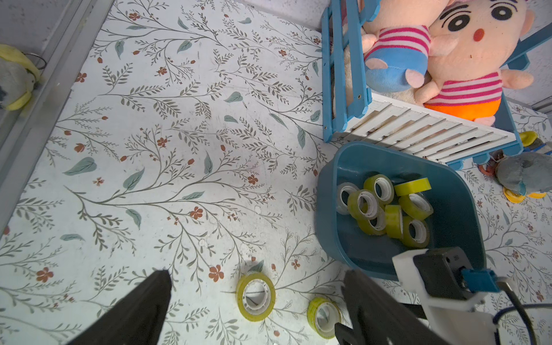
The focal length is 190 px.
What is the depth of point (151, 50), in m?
0.304
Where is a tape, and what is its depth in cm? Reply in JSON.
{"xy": [256, 292], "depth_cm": 24.9}
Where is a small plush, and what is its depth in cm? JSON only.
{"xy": [463, 92], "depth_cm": 30.4}
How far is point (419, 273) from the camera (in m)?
0.176
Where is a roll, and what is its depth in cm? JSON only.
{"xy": [417, 206], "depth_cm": 32.8}
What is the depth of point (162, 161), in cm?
26.4
